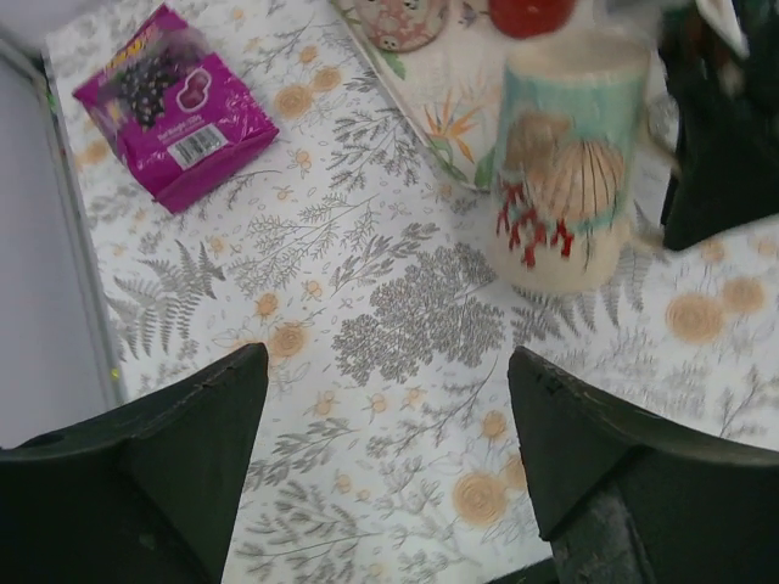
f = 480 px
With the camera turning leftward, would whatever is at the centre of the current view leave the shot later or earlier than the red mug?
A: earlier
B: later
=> B: later
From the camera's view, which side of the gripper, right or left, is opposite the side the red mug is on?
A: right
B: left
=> B: left
